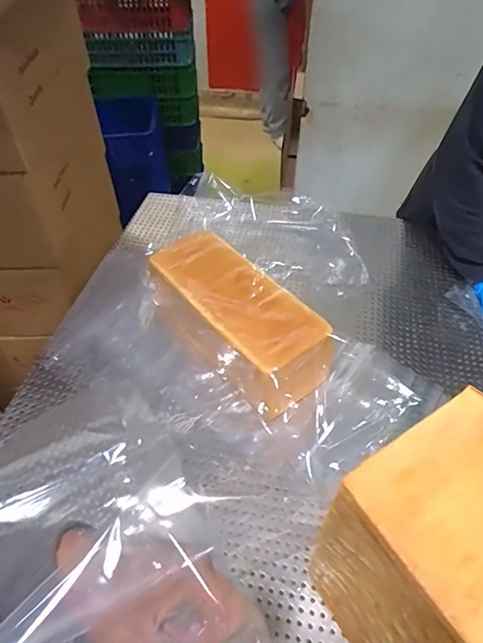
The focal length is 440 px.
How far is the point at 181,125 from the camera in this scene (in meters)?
2.06

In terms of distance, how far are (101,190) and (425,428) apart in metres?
1.25

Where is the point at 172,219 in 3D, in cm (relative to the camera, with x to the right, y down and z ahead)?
(-17.4, -25.6, 110.4)

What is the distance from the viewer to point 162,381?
762mm

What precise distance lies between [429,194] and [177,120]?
4.625ft

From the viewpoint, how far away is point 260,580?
559 mm

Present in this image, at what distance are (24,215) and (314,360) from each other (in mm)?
789

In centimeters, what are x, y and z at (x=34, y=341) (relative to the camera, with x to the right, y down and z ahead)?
(-62.6, 6.0, 132.9)

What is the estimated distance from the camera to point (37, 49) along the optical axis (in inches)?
34.42

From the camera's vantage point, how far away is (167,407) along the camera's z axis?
725 mm

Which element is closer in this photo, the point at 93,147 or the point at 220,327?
the point at 220,327

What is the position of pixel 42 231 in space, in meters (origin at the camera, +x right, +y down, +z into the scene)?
(-0.495, -0.224, 1.095)

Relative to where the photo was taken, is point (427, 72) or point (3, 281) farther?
point (427, 72)

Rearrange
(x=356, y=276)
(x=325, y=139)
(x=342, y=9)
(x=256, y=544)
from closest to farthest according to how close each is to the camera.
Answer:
(x=256, y=544)
(x=356, y=276)
(x=342, y=9)
(x=325, y=139)

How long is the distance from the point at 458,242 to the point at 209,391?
0.63 meters

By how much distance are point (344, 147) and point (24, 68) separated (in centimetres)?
116.7

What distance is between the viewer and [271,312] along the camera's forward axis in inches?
27.87

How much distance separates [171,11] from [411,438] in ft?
6.63

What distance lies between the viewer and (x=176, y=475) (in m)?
0.64

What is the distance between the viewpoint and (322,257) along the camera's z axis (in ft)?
3.22

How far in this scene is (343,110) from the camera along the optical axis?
1577 mm

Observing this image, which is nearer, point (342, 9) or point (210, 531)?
point (210, 531)

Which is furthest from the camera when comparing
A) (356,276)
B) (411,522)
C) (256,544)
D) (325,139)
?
(325,139)
